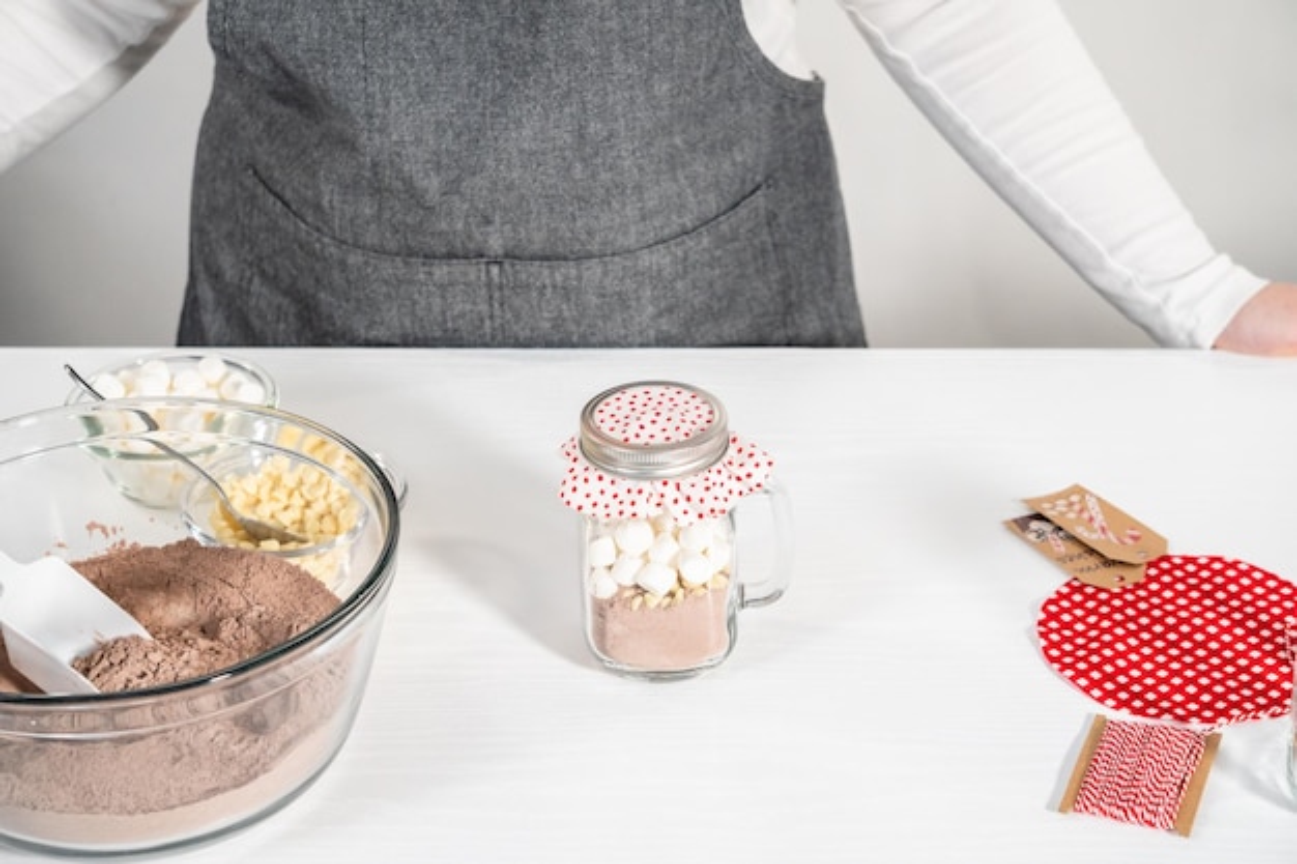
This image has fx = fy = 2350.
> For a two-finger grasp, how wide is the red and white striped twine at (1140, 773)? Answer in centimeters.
Something like 5.5 cm.
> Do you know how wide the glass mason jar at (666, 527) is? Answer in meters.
That'd be about 0.098 m.
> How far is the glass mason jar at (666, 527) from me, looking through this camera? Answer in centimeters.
110.1 cm.
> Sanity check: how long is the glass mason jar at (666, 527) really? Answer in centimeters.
around 13.8 cm
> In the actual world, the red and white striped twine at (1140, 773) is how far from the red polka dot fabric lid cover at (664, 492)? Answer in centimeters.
It's about 24.8 cm.
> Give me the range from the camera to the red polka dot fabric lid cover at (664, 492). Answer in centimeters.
It's roughly 108.4 cm from the lens.
